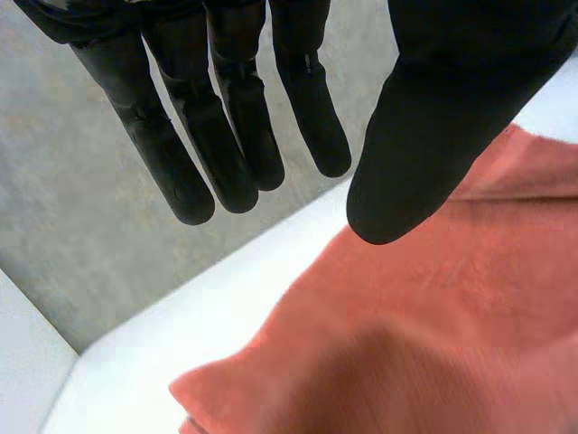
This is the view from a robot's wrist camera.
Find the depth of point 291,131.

roughly 0.780 metres

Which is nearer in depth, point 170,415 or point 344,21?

point 170,415

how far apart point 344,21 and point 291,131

roughly 0.269 metres

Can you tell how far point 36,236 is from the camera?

roughly 0.668 metres

